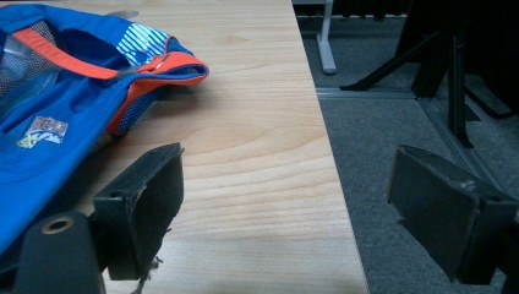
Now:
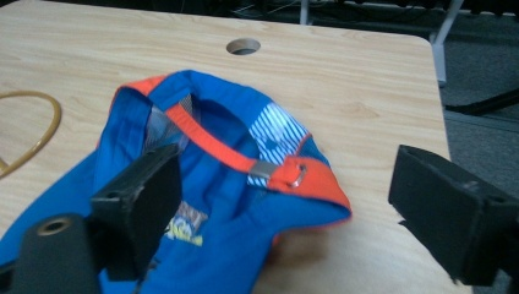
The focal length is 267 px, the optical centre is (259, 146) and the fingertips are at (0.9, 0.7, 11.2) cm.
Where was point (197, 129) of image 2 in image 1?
[59, 53]
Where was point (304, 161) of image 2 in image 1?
[168, 54]
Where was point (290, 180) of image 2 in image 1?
[153, 66]
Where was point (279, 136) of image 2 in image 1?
[146, 44]
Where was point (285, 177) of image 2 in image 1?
[149, 66]
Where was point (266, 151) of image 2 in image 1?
[136, 64]
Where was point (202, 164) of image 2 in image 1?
[72, 89]
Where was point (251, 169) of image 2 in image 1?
[119, 74]
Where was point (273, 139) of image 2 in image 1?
[141, 49]
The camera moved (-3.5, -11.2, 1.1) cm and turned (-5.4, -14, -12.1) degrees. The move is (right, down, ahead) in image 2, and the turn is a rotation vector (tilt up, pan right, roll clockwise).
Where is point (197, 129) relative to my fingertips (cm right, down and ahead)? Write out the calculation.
Same point in image 1: (59, 53)
Lens distortion: small
Without the rotation = (59, 53) rotated by (5.4, 14, 12.1) degrees = (163, 7)
Parallax in y = 7 - 129 = -122 px
Pixels from centre = 7 - 146 = -139 px
Depth = (focal length × move down - pixels from centre × move ahead) / parallax = (267 × (-11.2) - (-139) × 1.1) / (-122) = (-2990.4 - (-152.9)) / (-122) = -2837.5 / (-122) = 23.3 cm
Right of the camera = (x - centre x) × depth / focal length = (197 - 259) × 23.3 / 267 = -5.4 cm
Down from the camera = (y - centre y) × depth / focal length = (129 - 146) × 23.3 / 267 = -1.5 cm
From the fingertips = (right, down, depth) - fingertips = (-5.4, -1.5, 23.3) - (0.9, 0.7, 11.2) = (-6.3, -2.2, 12.1) cm
Between the fingers? no
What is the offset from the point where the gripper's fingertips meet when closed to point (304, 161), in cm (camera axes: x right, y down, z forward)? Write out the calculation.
Same point in image 1: (168, 54)
Lens distortion: small
Without the rotation = (168, 54) rotated by (5.4, 14, 12.1) degrees = (257, 19)
Parallax in y = 19 - 161 = -142 px
Pixels from centre = 19 - 146 = -127 px
Depth = (focal length × move down - pixels from centre × move ahead) / parallax = (267 × (-11.2) - (-127) × 1.1) / (-142) = (-2990.4 - (-139.7)) / (-142) = -2850.7 / (-142) = 20.1 cm
Right of the camera = (x - centre x) × depth / focal length = (304 - 259) × 20.1 / 267 = 3.4 cm
Down from the camera = (y - centre y) × depth / focal length = (161 - 146) × 20.1 / 267 = 1.1 cm
From the fingertips = (right, down, depth) - fingertips = (3.4, 1.1, 20.1) - (0.9, 0.7, 11.2) = (2.5, 0.4, 8.9) cm
Between the fingers? no
